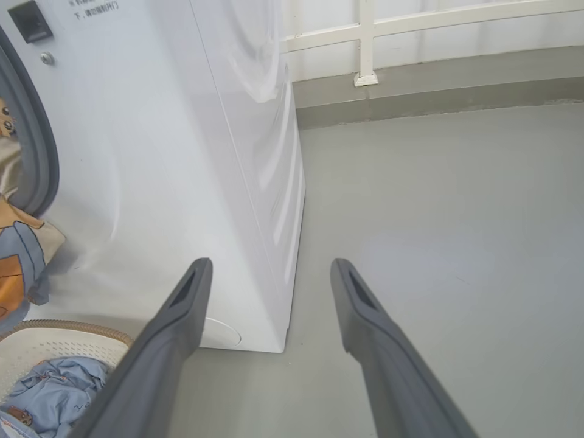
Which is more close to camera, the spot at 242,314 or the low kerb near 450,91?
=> Weighing the spot at 242,314 against the low kerb near 450,91 for camera distance, the nearer is the spot at 242,314.
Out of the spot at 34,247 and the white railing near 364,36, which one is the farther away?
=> Between the spot at 34,247 and the white railing near 364,36, the one lying at greater depth is the white railing near 364,36.
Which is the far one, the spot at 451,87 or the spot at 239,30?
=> Between the spot at 451,87 and the spot at 239,30, the object deeper in the scene is the spot at 451,87.
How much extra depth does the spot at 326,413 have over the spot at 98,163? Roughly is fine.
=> From the camera, the spot at 326,413 is more distant than the spot at 98,163 by 15 cm.
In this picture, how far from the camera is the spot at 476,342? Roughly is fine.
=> From the lens, the spot at 476,342 is about 42 cm away.
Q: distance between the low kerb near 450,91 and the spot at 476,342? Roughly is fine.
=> The distance of the low kerb near 450,91 from the spot at 476,342 is about 68 cm.
